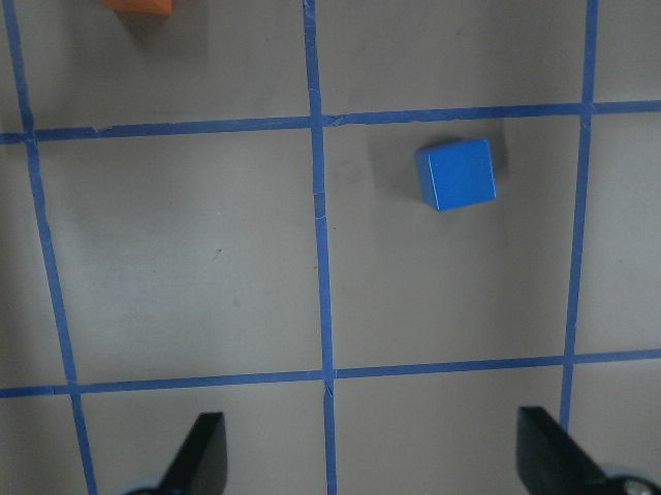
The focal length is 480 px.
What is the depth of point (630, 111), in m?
0.423
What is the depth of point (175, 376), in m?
0.463
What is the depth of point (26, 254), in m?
0.431
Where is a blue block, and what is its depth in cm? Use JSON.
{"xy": [457, 174], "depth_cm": 38.0}
